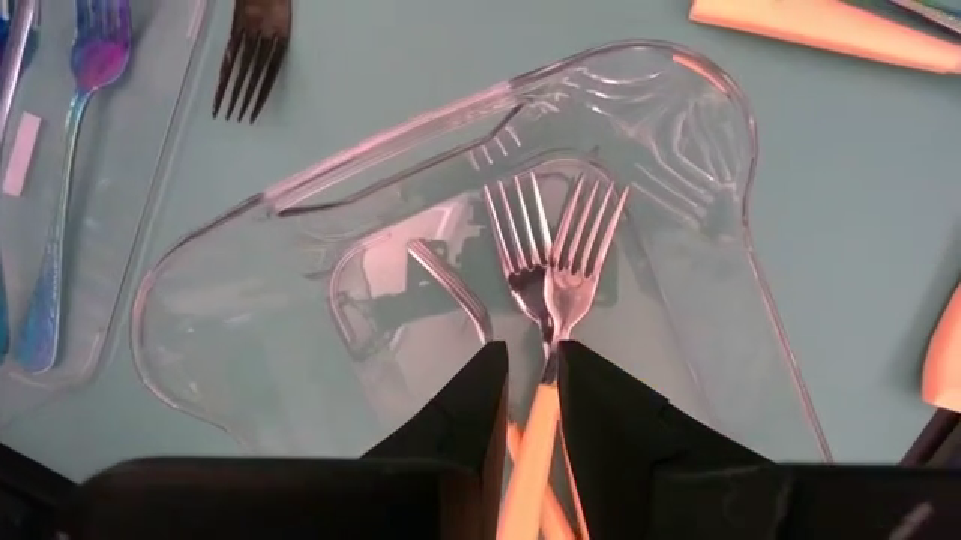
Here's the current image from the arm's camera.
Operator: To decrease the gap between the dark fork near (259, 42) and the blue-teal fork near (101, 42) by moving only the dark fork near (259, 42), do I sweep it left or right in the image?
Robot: left
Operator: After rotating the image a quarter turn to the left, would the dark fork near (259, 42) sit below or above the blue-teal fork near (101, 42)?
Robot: above
